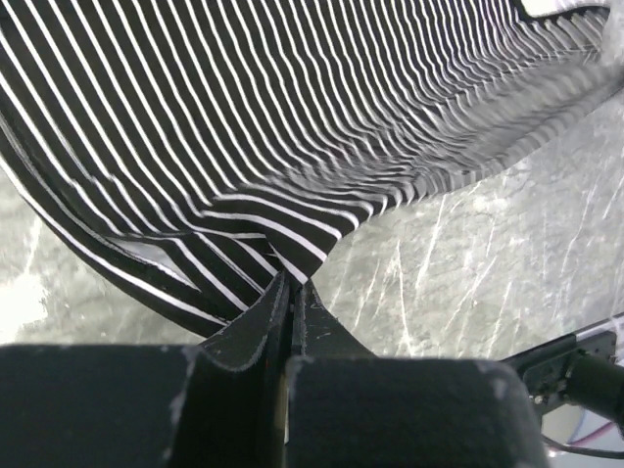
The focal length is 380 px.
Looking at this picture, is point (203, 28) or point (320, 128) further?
point (320, 128)

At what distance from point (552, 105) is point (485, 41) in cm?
10.0

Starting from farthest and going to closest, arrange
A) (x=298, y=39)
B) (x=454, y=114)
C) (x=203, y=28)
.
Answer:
(x=454, y=114) → (x=298, y=39) → (x=203, y=28)

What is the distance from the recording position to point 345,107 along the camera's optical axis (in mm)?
294

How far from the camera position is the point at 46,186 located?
20.7 cm

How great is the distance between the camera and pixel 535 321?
0.435m

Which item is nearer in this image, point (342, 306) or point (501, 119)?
point (342, 306)

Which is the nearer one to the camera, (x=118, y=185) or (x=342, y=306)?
(x=118, y=185)

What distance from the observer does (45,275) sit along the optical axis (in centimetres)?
21.0

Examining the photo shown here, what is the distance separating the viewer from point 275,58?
262 millimetres

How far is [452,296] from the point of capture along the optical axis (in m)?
0.364

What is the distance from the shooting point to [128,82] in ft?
0.725

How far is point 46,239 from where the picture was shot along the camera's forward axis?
20.8cm

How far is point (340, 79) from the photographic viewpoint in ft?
0.947

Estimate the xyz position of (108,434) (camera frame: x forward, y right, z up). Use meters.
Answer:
(0.029, -0.016, -0.016)

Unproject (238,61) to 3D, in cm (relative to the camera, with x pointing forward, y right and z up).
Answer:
(25.0, -4.8, 11.3)

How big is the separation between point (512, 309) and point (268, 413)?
1.366ft

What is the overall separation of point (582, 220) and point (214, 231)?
443mm

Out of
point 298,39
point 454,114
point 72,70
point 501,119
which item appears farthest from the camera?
point 501,119

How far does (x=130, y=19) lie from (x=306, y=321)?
0.213 meters

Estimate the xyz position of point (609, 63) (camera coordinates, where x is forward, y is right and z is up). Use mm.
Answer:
(406, 317, 182)

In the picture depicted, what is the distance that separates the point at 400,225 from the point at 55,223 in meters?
0.245

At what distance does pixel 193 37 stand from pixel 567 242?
448 mm
